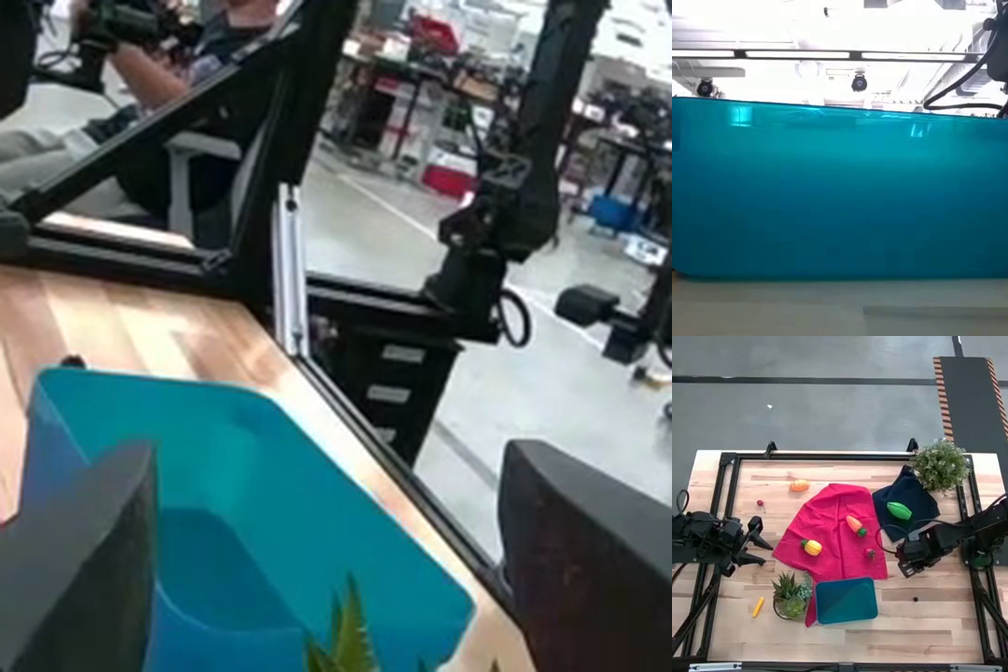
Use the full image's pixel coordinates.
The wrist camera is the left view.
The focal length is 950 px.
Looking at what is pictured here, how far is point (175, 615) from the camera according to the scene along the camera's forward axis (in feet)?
0.93

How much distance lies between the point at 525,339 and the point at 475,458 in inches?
81.46

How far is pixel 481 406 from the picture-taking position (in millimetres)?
3491

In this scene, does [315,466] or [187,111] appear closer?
[315,466]

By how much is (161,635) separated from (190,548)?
0.546 ft

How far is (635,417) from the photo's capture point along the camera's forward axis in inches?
155.67

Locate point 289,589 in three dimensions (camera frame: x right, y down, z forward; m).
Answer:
(-0.023, 0.118, 0.441)

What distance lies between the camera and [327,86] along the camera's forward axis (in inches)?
31.15

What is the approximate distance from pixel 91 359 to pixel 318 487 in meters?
0.25

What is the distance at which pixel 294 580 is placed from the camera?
17.36 inches

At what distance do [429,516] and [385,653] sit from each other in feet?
0.79

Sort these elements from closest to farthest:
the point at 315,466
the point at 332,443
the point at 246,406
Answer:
the point at 315,466, the point at 246,406, the point at 332,443

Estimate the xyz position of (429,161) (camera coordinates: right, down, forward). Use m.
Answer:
(0.426, -0.822, 4.485)

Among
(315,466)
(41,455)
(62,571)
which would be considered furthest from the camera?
(315,466)

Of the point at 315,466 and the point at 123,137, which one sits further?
the point at 123,137

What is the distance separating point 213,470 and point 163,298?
13.23 inches

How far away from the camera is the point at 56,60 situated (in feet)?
5.79

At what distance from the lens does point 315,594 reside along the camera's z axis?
0.43 meters

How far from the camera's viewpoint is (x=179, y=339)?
0.71 meters

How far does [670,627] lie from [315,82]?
2.455 feet

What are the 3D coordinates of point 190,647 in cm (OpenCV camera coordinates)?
(-4.5, 9.5, 28.6)

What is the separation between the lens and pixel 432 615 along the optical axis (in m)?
0.36
